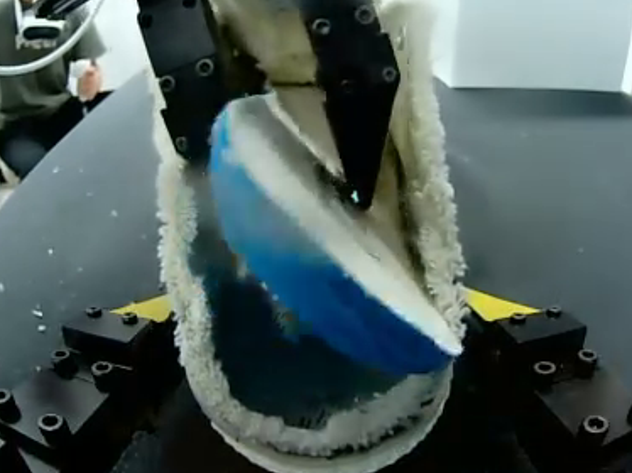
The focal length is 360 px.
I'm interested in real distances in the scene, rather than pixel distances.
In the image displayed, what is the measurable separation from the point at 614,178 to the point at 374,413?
0.23m

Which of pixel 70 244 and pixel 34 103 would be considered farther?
pixel 34 103

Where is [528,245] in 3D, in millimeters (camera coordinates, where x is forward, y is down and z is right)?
(147, 8, 98)

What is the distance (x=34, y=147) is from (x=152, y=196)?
42.64 inches

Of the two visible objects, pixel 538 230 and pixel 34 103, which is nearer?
pixel 538 230

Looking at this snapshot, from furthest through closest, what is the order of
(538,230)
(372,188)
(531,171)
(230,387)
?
(531,171) > (538,230) > (372,188) > (230,387)

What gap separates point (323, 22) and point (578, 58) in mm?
392

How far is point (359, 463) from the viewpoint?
6.9 cm

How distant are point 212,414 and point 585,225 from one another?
189 mm

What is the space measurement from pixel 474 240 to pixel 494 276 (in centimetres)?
2.3

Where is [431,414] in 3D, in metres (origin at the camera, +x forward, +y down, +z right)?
(0.080, 0.047, 0.028)

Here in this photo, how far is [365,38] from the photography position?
0.277ft

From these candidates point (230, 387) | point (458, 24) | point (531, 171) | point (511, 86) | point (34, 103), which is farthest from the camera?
point (34, 103)

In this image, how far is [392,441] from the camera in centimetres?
7.3

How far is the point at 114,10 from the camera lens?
111.2 centimetres

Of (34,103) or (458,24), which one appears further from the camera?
(34,103)

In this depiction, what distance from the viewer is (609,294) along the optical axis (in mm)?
117

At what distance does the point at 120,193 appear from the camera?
7.62 inches

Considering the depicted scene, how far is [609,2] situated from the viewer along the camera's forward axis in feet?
0.79

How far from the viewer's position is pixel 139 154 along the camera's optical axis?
0.23 meters

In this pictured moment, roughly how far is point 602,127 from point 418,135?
11.20 inches

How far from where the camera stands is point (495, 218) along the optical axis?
16.3cm

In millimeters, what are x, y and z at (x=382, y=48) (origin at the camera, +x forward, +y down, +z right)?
(85, -50, 18)
